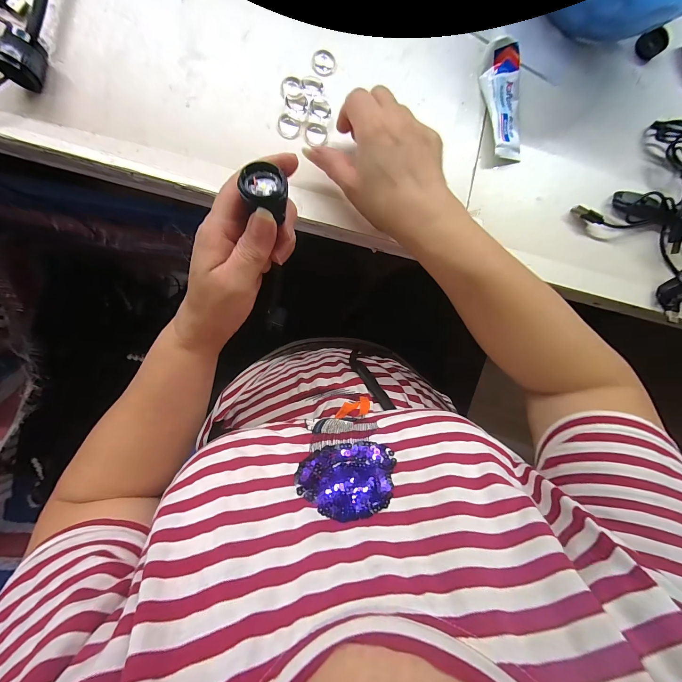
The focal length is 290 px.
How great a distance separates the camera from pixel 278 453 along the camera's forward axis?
0.706ft

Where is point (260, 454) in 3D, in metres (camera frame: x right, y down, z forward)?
(-0.059, 0.083, 0.213)

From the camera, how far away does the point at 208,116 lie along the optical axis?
26.3 centimetres

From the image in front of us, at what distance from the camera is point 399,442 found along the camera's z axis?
0.226m

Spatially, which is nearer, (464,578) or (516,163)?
(464,578)

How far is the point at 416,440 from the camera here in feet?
0.742

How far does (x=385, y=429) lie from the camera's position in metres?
0.237

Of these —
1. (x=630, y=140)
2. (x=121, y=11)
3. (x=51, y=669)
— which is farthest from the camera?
(x=630, y=140)

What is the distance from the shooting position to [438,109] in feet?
0.955

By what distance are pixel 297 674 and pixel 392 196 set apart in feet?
0.898

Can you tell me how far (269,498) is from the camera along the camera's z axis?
0.622ft

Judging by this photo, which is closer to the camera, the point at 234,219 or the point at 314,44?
the point at 234,219

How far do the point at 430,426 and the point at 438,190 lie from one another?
0.184 meters

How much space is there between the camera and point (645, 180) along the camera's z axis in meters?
0.312

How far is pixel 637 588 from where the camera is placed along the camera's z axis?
13.7 cm

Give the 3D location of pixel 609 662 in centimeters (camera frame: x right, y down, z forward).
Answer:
(11.3, 13.5, 12.2)

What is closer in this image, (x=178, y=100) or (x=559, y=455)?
(x=559, y=455)

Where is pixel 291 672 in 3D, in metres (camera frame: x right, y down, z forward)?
(-0.021, 0.141, 0.123)

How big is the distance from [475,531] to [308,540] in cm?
9.9

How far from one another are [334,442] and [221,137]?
28.8 cm

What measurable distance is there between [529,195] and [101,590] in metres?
0.462

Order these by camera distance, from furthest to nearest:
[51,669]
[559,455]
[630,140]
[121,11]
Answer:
[630,140]
[121,11]
[559,455]
[51,669]

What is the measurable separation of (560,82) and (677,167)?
0.155 metres
